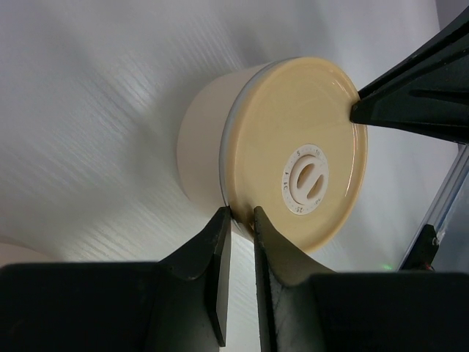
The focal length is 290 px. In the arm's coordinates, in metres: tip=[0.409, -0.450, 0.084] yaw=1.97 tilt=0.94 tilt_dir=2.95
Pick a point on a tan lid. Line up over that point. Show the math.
Tan lid: at (295, 109)
Where the gripper would land: (201, 199)
Error right in the picture ≈ 0.029 m
Error up in the picture ≈ 0.053 m
Picture right, in the arm's axes = (cos(yaw), sin(yaw)) = (cos(1.97), sin(1.97)) = (-0.389, 0.921)
Picture up, in the arm's axes = (-sin(yaw), cos(yaw)) = (-0.921, -0.389)
Move = error right × picture right + error up × picture up = 0.029 × (-0.389, 0.921) + 0.053 × (-0.921, -0.389) = (-0.060, 0.006) m
New position = tip + move = (0.409, -0.450) + (-0.060, 0.006) = (0.349, -0.444) m
Distance to move = √((-0.060)² + 0.006²) = 0.060 m
Already lined up (within 0.02 m)? 0.060 ≥ 0.02, so no
